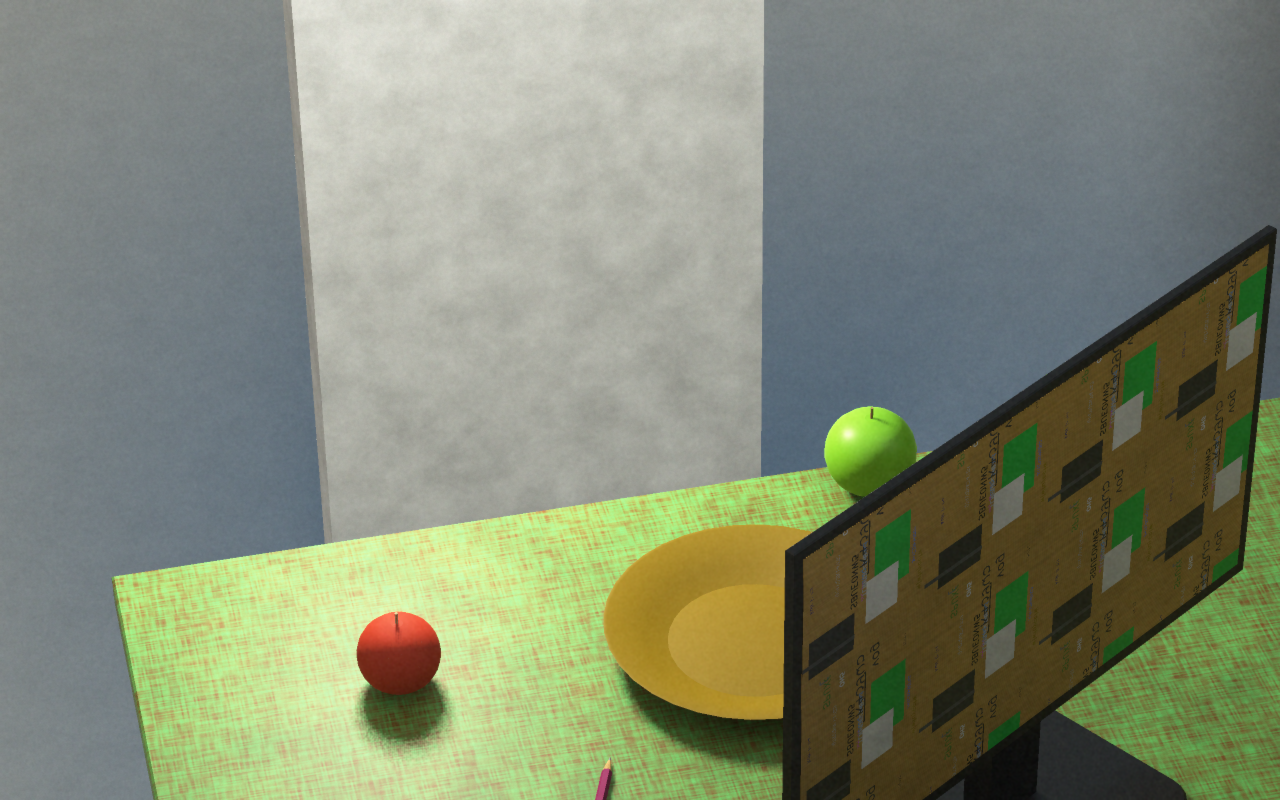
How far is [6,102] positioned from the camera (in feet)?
18.076

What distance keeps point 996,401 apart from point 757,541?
1769 mm

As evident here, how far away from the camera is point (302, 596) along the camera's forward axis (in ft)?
10.437

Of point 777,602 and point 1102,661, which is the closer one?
point 1102,661

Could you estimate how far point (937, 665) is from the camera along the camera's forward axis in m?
2.762

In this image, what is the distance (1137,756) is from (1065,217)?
229.9cm

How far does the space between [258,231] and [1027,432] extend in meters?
2.657

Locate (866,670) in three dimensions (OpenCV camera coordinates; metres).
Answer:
(0.153, 0.183, 2.694)

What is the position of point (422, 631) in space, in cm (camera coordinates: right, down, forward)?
(-16.7, 17.8, 306.0)

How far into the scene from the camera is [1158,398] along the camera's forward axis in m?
2.833

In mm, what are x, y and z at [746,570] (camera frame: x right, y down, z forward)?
(85, 136, 3187)

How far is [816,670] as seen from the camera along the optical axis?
8.682 ft

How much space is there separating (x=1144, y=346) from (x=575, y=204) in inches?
58.92

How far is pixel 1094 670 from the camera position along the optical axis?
2.936 metres

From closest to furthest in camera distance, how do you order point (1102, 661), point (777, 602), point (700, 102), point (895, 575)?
1. point (895, 575)
2. point (1102, 661)
3. point (777, 602)
4. point (700, 102)

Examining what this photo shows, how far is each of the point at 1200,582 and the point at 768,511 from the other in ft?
1.353

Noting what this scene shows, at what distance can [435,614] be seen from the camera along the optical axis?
10.372 ft

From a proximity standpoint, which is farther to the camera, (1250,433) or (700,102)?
(700,102)

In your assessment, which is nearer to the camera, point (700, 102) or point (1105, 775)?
point (1105, 775)

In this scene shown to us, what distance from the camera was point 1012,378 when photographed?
16.299 ft

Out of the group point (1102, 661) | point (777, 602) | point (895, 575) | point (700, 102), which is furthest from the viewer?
point (700, 102)

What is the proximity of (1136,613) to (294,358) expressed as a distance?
2.234 m

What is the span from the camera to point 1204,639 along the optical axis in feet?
10.252
